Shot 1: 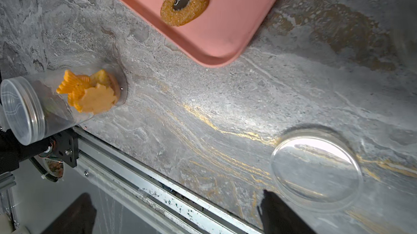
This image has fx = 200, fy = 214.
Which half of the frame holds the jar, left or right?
left

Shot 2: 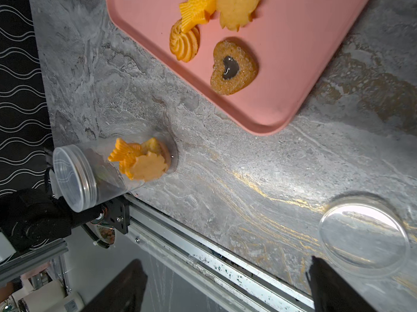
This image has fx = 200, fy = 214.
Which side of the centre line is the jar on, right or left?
left

